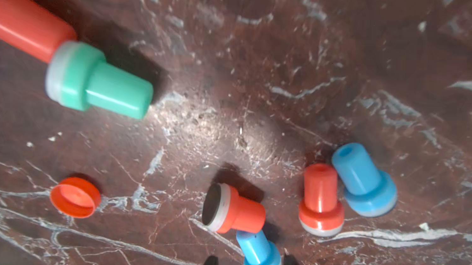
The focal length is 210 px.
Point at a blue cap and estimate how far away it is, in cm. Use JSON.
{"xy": [262, 255], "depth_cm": 14.2}
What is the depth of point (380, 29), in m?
0.096
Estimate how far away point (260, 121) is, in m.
0.118
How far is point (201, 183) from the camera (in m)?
0.138
